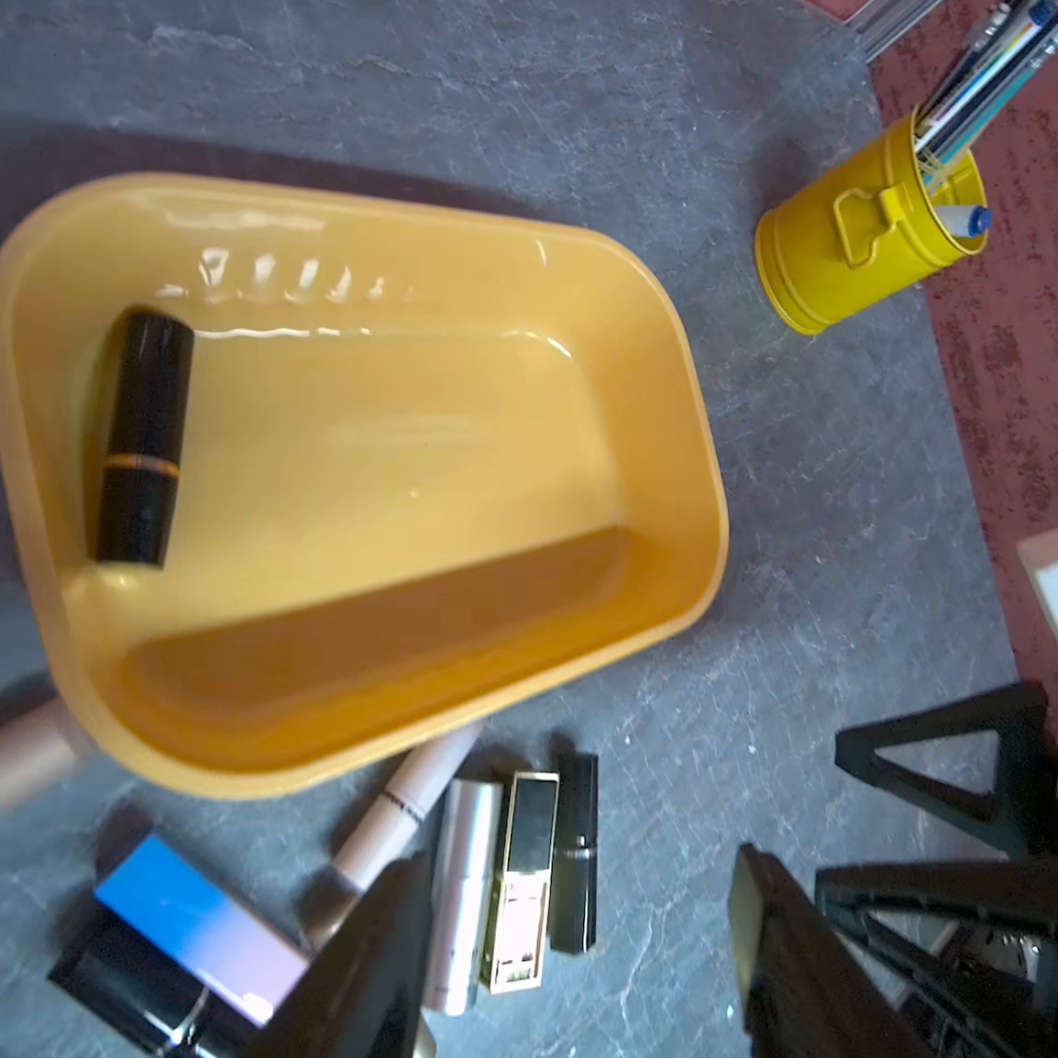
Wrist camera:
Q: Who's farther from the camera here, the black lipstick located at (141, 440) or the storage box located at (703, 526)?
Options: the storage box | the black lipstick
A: the storage box
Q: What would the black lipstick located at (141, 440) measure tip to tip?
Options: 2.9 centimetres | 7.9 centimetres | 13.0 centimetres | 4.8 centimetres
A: 7.9 centimetres
